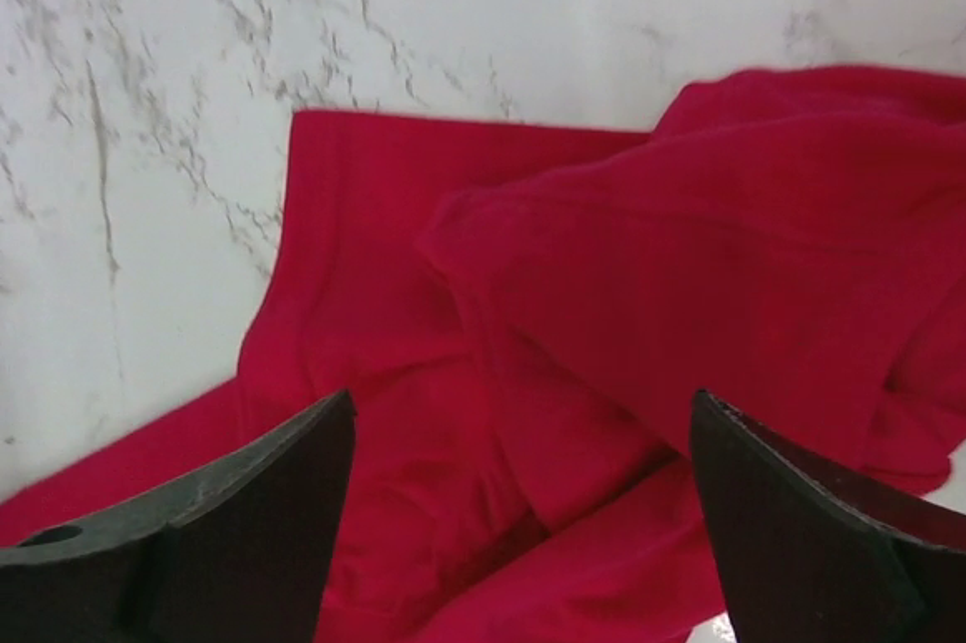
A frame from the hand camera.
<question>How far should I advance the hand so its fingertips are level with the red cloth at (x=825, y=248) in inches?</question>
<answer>2.5</answer>
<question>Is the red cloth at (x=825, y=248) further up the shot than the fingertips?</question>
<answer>yes</answer>
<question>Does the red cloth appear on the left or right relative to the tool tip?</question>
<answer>right</answer>
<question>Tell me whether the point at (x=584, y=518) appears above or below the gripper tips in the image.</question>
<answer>below</answer>
